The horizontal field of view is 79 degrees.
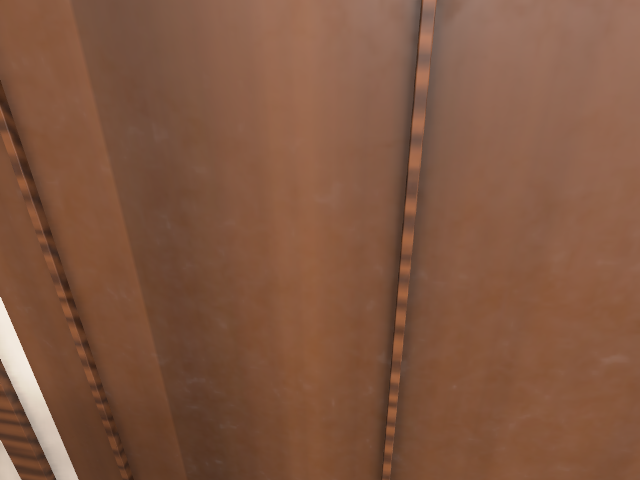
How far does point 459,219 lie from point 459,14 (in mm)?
251

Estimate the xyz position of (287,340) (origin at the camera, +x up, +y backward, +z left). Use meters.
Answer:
(-0.176, -0.681, 0.057)

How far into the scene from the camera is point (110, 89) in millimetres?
541

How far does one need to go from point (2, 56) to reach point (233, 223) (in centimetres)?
39.3

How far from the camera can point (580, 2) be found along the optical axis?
1.375 ft

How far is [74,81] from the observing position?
1.785 ft

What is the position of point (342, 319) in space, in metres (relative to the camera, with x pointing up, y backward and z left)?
(-0.132, -0.644, -0.037)

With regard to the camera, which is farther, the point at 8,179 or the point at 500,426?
the point at 500,426

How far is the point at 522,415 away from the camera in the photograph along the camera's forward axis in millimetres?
669

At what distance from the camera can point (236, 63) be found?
0.500 meters

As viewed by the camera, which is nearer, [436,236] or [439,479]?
[436,236]

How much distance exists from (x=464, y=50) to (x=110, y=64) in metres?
0.459

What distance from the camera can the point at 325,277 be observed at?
2.017 ft

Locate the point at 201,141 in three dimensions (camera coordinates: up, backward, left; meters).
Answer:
(0.140, -0.552, 0.168)

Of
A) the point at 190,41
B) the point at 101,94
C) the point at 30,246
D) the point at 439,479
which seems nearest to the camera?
the point at 190,41

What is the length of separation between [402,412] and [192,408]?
1.384 feet

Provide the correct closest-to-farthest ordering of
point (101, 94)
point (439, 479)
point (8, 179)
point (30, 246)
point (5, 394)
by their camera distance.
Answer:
point (101, 94) < point (8, 179) < point (30, 246) < point (439, 479) < point (5, 394)

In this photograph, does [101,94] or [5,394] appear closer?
[101,94]

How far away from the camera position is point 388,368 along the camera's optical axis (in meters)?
0.672

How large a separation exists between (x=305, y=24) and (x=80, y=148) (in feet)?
1.259

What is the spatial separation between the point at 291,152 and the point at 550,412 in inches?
23.93

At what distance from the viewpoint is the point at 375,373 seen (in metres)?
0.681

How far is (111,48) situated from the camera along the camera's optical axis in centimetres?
51.7
